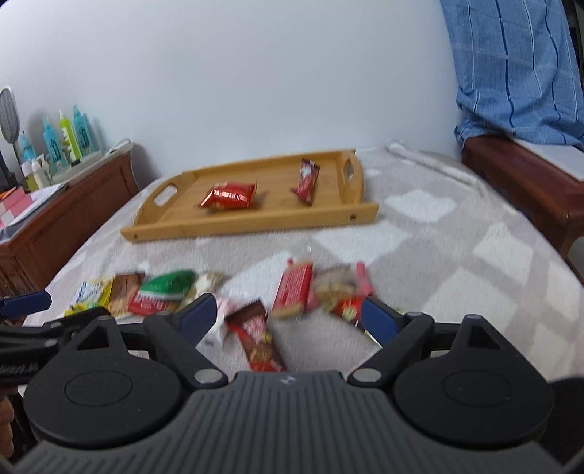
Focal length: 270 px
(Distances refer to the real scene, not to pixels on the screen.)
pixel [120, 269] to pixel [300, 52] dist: 62.3 cm
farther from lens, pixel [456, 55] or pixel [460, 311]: pixel [456, 55]
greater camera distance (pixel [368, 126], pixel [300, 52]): pixel [368, 126]
